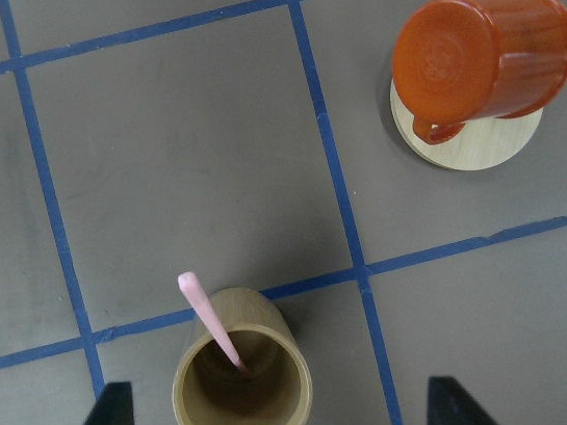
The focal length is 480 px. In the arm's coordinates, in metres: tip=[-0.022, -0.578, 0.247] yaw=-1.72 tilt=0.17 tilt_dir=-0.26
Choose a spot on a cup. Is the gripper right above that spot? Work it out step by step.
Cup: at (240, 418)
Going straight down, the gripper lands at: (259, 326)
Offset right in the image: about -0.012 m
Offset up in the image: about -0.071 m
Image right, in the arm's axes = (cos(yaw), sin(yaw)) = (cos(-1.72), sin(-1.72)) = (-0.149, -0.989)
Image up, in the arm's axes = (-sin(yaw), cos(yaw)) = (0.989, -0.149)
Move = offset right * image right + offset up * image up = -0.012 * (-0.149, -0.989) + (-0.071) * (0.989, -0.149) = (-0.068, 0.022) m
Target = tip + move = (-0.022, -0.578) + (-0.068, 0.022) = (-0.090, -0.556) m
Distance to move = sqrt((-0.068)^2 + 0.022^2) = 0.071 m
Lined up (within 0.02 m)? 0.071 >= 0.02, so no
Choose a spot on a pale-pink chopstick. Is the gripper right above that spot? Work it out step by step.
Pale-pink chopstick: at (189, 285)
Going straight down, the gripper lands at: (259, 326)
Offset right in the image: about -0.031 m
Offset up in the image: about 0.032 m
Image right, in the arm's axes = (cos(yaw), sin(yaw)) = (cos(-1.72), sin(-1.72)) = (-0.149, -0.989)
Image up, in the arm's axes = (-sin(yaw), cos(yaw)) = (0.989, -0.149)
Move = offset right * image right + offset up * image up = -0.031 * (-0.149, -0.989) + 0.032 * (0.989, -0.149) = (0.036, 0.026) m
Target = tip + move = (-0.022, -0.578) + (0.036, 0.026) = (0.014, -0.552) m
Distance to move = sqrt(0.036^2 + 0.026^2) = 0.044 m
Lined up (within 0.02 m)? 0.044 >= 0.02, so no
